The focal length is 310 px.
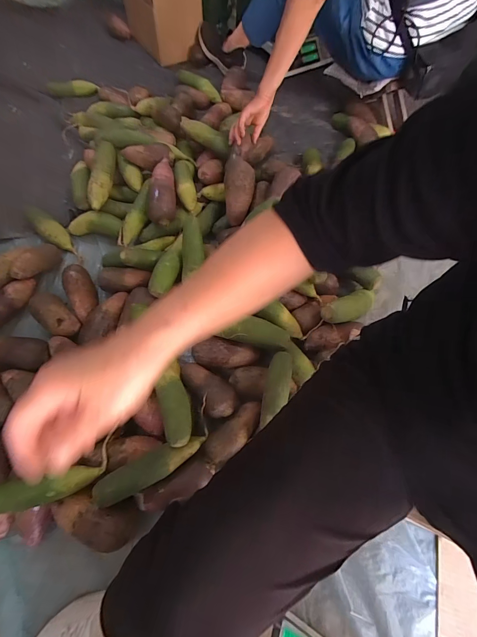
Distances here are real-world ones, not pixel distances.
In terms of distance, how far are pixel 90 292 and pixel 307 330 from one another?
547 millimetres

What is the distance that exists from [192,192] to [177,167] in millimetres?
87

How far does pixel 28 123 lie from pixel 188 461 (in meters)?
1.28

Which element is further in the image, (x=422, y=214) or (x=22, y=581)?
(x=22, y=581)

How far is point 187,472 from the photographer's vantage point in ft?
1.88

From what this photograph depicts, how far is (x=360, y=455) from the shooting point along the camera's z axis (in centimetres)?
31.8

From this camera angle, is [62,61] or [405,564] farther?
[62,61]

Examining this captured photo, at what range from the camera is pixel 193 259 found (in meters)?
0.73

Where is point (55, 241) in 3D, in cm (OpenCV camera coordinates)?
(-50.8, -21.3, 85.4)

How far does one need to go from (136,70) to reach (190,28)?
11.34 inches

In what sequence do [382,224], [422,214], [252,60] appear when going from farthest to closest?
[252,60], [382,224], [422,214]

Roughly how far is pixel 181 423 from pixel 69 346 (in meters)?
0.33

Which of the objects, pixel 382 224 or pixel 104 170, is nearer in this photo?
pixel 382 224

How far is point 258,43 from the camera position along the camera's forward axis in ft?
4.04

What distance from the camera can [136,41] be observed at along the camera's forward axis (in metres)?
1.39

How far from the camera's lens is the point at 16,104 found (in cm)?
120.3

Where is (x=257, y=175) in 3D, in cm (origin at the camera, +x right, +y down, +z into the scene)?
(5.6, -41.6, 89.7)

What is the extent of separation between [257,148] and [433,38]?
54.0 cm

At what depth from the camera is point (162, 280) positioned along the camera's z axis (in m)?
0.73

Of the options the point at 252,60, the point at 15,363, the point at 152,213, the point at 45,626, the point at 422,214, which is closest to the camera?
the point at 422,214

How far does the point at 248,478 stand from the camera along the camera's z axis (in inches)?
12.52

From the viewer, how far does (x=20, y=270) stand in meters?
0.76

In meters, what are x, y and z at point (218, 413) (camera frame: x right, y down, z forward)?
(-0.039, 0.192, 0.620)
